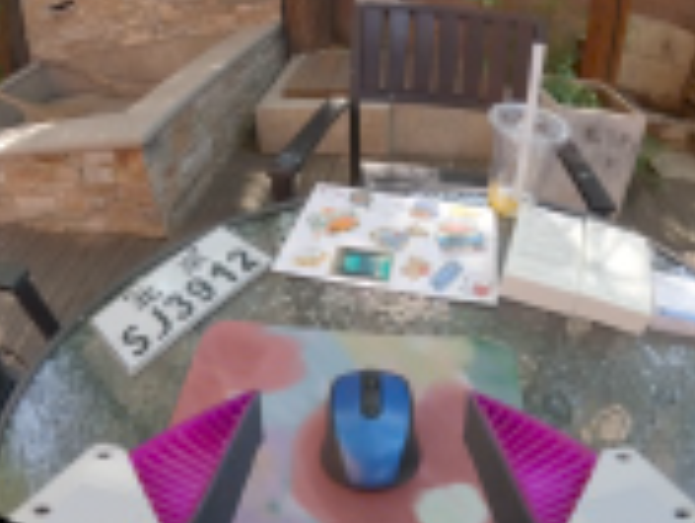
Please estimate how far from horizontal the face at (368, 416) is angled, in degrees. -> 13
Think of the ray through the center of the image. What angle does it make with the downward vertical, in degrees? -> 47
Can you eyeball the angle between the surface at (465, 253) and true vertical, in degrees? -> 88
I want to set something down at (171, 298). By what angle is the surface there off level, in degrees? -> 1
